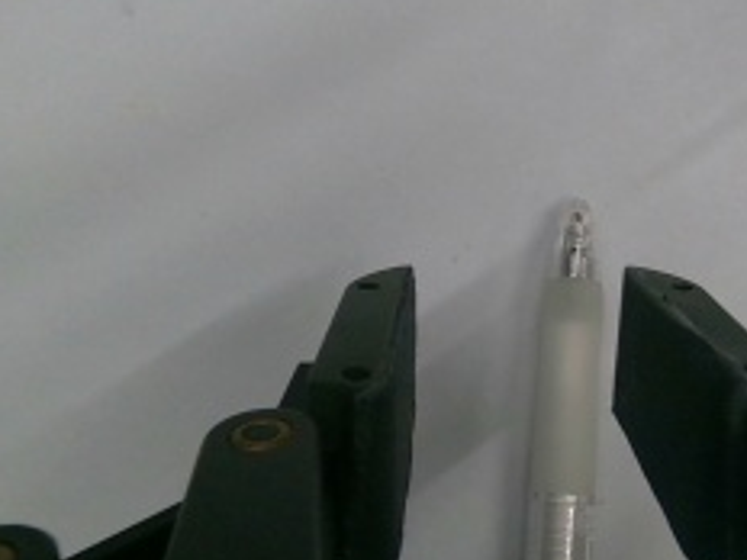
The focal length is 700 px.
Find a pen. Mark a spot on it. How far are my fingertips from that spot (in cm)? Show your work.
Where the fingertips would meet: pixel (529, 365), depth ≈ 11.4 cm
Pen: pixel (571, 304), depth ≈ 13.6 cm
Ahead = object depth - fingertip depth = 13.6 - 11.4 = 2.2 cm
Right of the fingertips ≈ 1.0 cm
Down from the fingertips ≈ -1.0 cm
Straight-line distance = √(ahead² + right² + down²) = √(2.2² + 1.0² + (-1.0)²) = 2.6 cm
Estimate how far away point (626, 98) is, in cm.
14.8
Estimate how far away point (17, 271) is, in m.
0.126
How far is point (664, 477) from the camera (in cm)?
9.3
